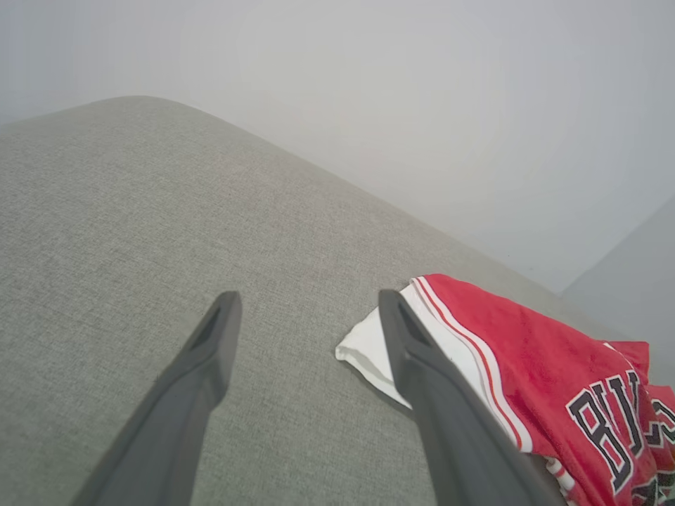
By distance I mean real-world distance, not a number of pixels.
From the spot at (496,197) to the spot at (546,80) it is nine inches.
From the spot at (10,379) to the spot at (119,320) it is two inches.
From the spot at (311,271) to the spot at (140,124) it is ten inches.
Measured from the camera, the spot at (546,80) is twenty-four inches away.
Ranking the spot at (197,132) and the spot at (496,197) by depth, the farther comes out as the spot at (496,197).
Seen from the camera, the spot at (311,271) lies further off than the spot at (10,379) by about six inches.
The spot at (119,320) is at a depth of eight inches.
